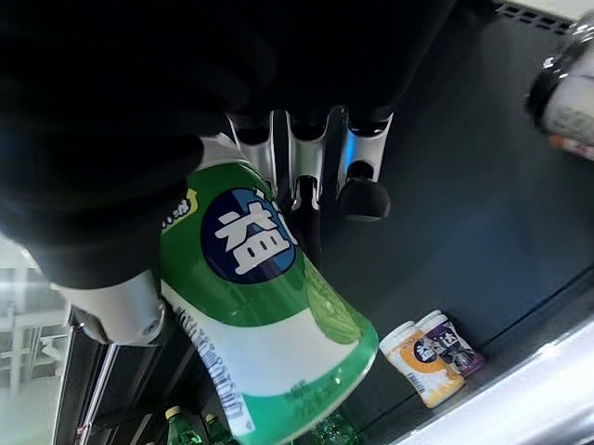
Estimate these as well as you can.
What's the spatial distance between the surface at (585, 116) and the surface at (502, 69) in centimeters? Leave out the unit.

20.2

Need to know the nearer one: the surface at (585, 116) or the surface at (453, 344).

surface at (585, 116)

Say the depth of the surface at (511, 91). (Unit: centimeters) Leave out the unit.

36.2

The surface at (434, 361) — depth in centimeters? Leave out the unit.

35.5

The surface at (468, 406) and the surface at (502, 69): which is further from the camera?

surface at (502, 69)

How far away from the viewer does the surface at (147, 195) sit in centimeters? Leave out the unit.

5.7

